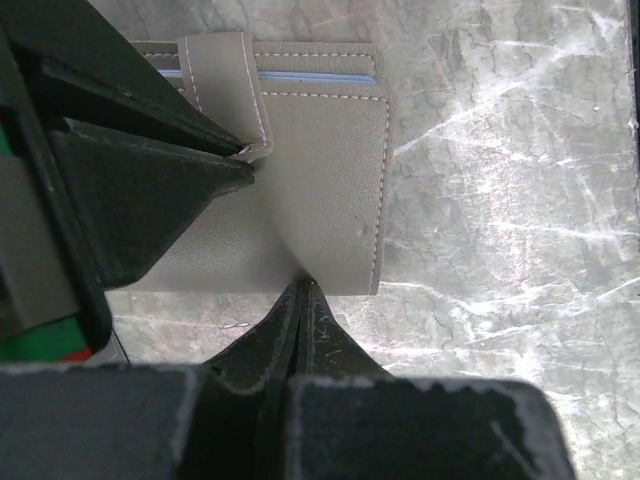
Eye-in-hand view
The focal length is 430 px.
Who's closer to the camera, the surface at column 153, row 330 or the surface at column 236, row 127?
=> surface at column 236, row 127
Who's closer to the camera, the surface at column 161, row 232 or the surface at column 404, row 331?
=> surface at column 161, row 232
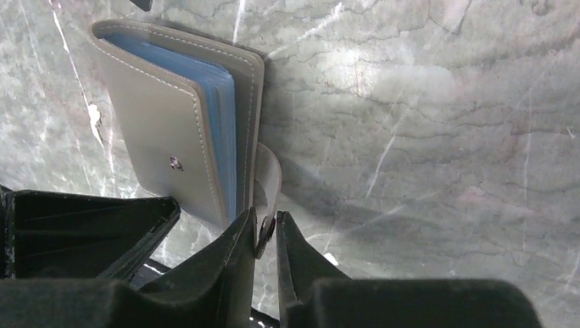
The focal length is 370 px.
Who's closer to the camera, the surface at column 193, row 123 or the surface at column 163, row 249?
=> surface at column 193, row 123
Who's closer to the camera, the surface at column 62, row 91 or the surface at column 493, row 34?
=> surface at column 493, row 34
